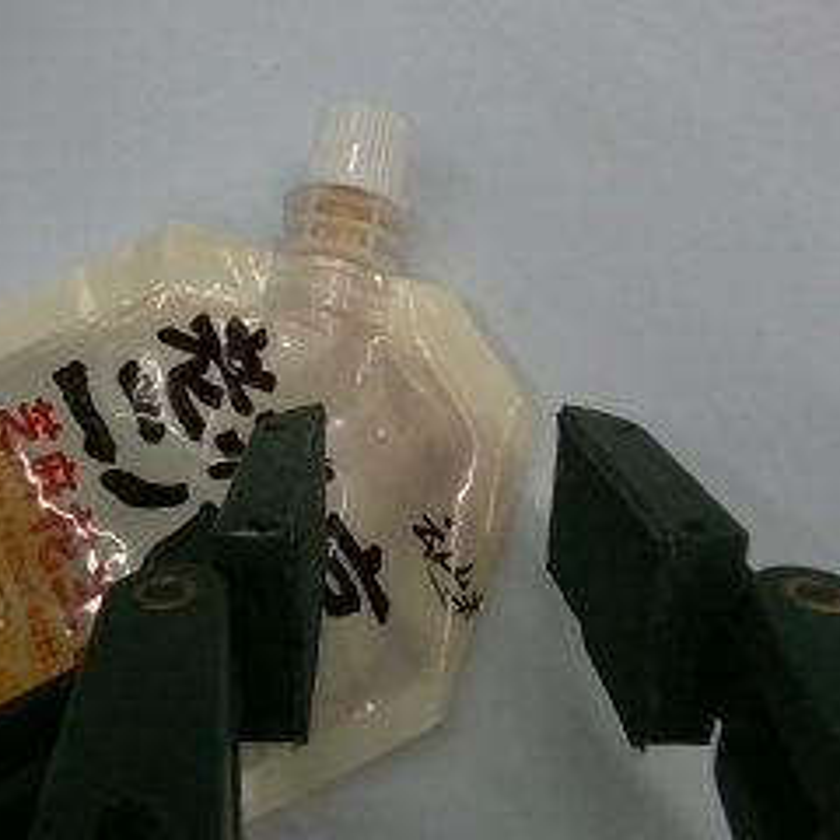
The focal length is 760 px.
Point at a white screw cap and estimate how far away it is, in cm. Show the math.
Location: (358, 148)
Edges: (315, 135), (405, 161)
Span in the image = sqrt((405 - 315)^2 + (161 - 135)^2) = 94 px
Physical span: about 1.6 cm
Distance = focal length * physical span / span in the image = 760 * 1.6 / 94 = 12.9 cm
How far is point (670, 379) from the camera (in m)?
0.14
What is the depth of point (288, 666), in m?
0.07
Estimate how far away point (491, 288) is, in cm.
14.2
